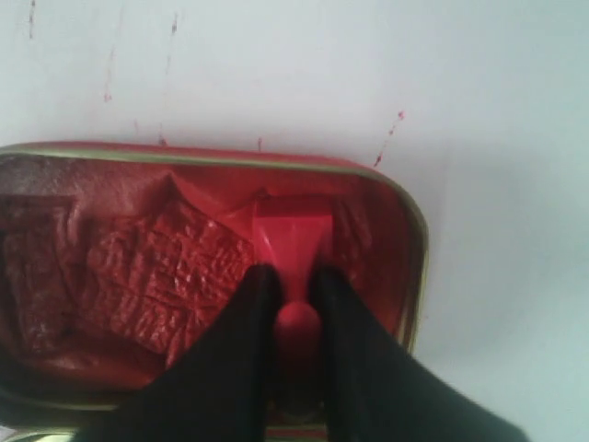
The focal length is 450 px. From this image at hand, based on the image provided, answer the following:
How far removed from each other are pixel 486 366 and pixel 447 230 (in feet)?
0.179

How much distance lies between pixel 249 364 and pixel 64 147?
7.8 cm

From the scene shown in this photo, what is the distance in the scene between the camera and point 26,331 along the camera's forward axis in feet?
0.421

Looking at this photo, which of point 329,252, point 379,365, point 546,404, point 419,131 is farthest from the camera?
point 546,404

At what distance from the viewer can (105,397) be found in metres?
0.133

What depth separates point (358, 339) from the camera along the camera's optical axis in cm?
8.3

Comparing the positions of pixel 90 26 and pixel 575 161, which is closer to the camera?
pixel 90 26

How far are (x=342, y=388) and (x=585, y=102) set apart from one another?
0.124 metres

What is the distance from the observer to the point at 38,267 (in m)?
0.125

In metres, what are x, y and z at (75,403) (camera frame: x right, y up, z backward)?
(-0.063, -0.058, -0.132)

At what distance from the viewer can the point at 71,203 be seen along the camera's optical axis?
0.397 feet

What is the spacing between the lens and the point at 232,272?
12.9 centimetres

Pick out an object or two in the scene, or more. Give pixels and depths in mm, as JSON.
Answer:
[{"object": "red stamp", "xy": [293, 231], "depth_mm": 110}, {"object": "ink tin", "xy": [231, 166], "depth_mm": 118}]

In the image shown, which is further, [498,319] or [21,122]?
[498,319]

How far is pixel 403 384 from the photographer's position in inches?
2.74

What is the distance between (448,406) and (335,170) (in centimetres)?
6.8

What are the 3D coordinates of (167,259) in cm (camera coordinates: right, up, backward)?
(-3.5, -1.6, -12.7)

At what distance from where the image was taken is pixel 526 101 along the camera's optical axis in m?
0.141
